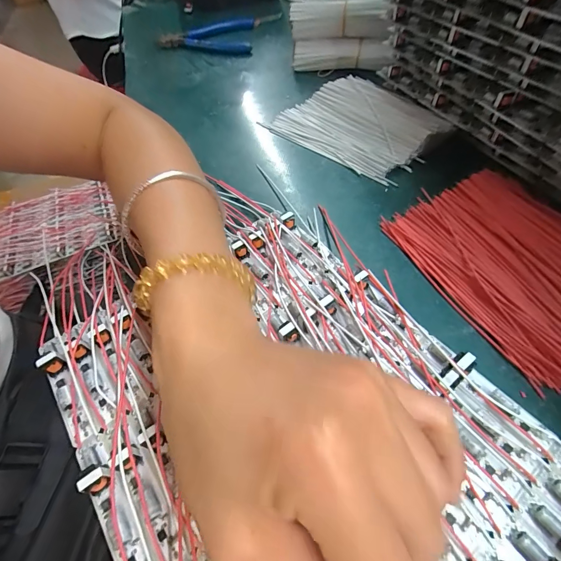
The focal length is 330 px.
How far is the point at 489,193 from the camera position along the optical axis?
9.49 inches

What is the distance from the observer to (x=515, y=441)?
16.0 cm

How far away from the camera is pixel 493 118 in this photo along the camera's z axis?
0.873 feet

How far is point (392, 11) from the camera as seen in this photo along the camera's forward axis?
29.5 cm

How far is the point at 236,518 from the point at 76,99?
0.845 feet

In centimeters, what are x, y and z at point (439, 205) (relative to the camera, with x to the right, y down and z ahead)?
(12.1, -5.7, 24.8)

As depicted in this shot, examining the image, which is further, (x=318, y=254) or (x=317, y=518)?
(x=318, y=254)

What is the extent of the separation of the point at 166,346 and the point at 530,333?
199 millimetres

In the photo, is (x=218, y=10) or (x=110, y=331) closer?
(x=110, y=331)

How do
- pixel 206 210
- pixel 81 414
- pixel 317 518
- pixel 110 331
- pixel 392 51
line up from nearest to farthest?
pixel 317 518 < pixel 81 414 < pixel 110 331 < pixel 206 210 < pixel 392 51

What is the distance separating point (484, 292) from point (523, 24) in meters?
0.170

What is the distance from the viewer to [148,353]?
19.6cm

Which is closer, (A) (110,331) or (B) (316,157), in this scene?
(A) (110,331)

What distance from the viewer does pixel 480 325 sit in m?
0.198

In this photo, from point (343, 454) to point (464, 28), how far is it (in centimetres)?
32.0

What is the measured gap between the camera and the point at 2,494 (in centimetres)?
24.1

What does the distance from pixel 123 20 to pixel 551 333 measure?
126.5 cm

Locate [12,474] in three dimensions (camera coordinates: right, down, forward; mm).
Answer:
(-201, 145, 245)

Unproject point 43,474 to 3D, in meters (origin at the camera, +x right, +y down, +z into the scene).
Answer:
(-0.189, 0.155, 0.260)

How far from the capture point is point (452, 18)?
0.803 ft

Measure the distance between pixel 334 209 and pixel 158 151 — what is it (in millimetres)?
143

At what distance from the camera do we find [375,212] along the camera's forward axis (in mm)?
261

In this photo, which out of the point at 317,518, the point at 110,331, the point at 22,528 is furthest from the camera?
the point at 22,528
